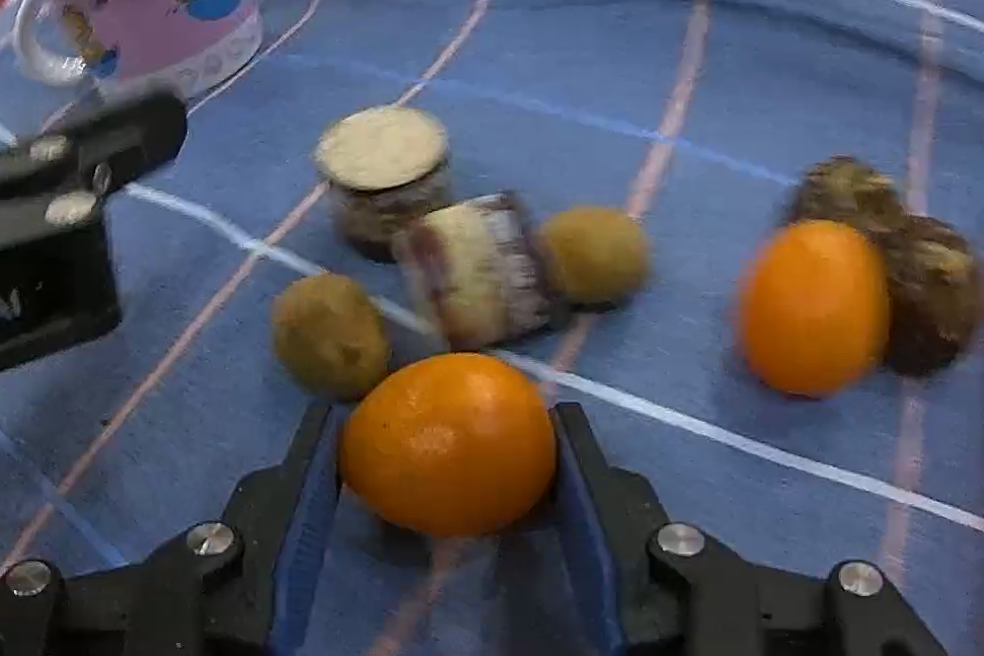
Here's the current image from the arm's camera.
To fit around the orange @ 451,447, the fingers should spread 3.7 cm.
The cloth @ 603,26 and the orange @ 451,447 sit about 18.1 cm from each other.
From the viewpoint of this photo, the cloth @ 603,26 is 22.0 cm away.
